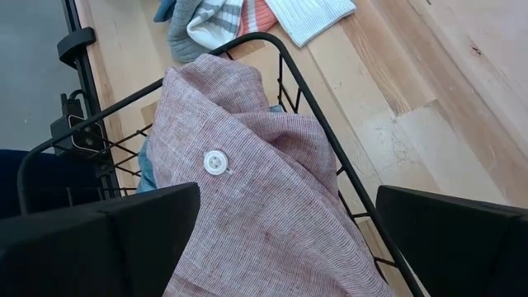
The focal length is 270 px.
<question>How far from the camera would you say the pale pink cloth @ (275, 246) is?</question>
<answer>roughly 15.0 cm</answer>
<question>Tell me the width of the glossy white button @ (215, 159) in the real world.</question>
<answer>roughly 1.3 cm</answer>
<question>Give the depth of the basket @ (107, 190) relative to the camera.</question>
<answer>roughly 32.3 cm</answer>
